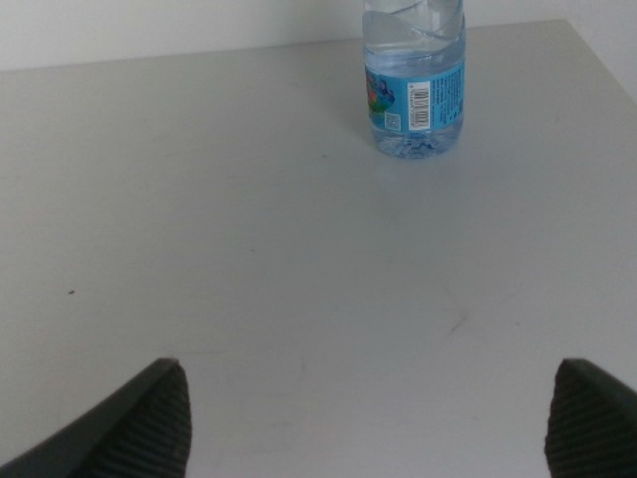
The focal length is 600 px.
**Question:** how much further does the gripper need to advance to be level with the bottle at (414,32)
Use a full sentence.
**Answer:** Along where the gripper points, the separation between its tips and the bottle at (414,32) is 28.0 centimeters.

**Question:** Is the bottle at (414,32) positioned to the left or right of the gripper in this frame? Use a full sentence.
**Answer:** To center on the bottle at (414,32), the arm must translate right.

